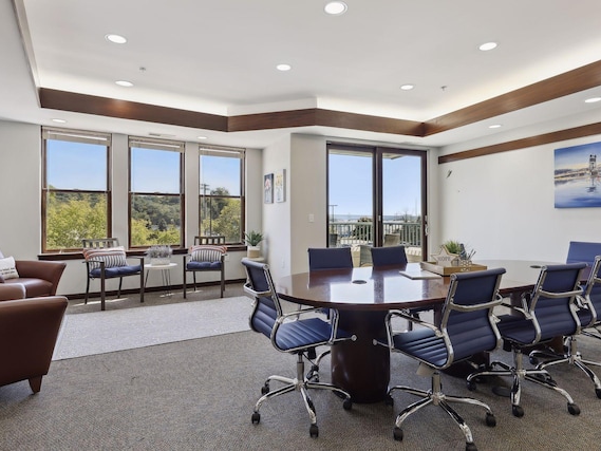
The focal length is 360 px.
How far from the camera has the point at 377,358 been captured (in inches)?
92.2

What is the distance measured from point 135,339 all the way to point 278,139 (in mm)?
3659

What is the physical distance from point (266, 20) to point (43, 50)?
2261 mm

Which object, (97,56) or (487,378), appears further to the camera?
(97,56)

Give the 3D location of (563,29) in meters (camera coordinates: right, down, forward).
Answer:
(2.26, -1.69, 3.11)

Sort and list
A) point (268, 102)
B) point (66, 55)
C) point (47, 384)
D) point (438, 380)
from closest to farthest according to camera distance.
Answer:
point (438, 380) → point (47, 384) → point (66, 55) → point (268, 102)

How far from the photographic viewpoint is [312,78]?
13.9 ft

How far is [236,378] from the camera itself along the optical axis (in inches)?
108

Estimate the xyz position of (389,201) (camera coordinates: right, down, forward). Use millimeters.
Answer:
(1569, -430, 6375)

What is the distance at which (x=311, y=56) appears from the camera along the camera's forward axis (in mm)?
3618

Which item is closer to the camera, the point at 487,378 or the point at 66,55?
the point at 487,378

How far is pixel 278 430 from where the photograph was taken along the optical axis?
2.06 metres

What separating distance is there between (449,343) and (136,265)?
4.73 m

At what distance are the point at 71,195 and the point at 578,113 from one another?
7.07 metres

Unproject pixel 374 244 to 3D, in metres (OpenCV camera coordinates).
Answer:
(1.28, 0.33, 6.25)

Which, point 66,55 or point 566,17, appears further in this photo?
point 66,55

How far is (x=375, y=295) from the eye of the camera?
219cm

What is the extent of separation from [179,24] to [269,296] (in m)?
2.44

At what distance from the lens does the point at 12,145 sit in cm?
493

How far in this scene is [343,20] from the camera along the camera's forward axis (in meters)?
2.96

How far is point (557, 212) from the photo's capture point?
4811 mm

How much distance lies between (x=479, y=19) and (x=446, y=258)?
1.98 meters

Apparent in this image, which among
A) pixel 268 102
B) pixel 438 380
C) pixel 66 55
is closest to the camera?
pixel 438 380
